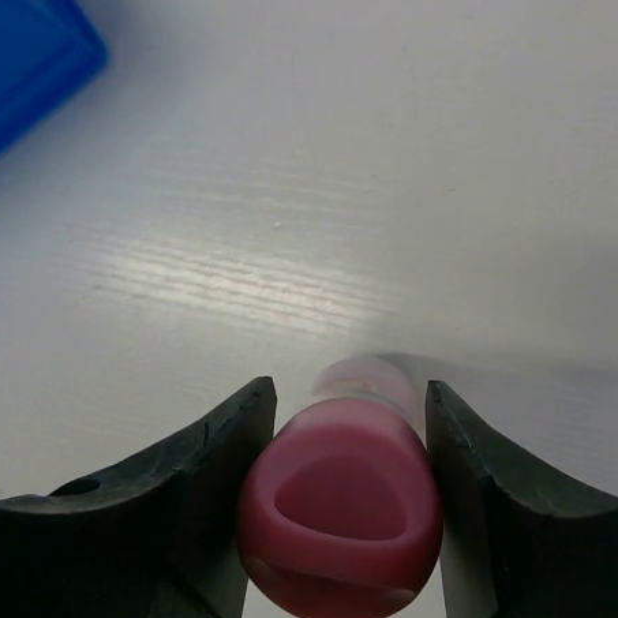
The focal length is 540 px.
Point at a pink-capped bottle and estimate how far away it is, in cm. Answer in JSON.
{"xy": [340, 515], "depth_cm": 9.7}
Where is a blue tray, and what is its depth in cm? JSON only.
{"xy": [0, 60], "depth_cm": 20.1}
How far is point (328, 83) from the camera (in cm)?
22.8
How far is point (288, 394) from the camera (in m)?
0.236
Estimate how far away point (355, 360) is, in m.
0.227
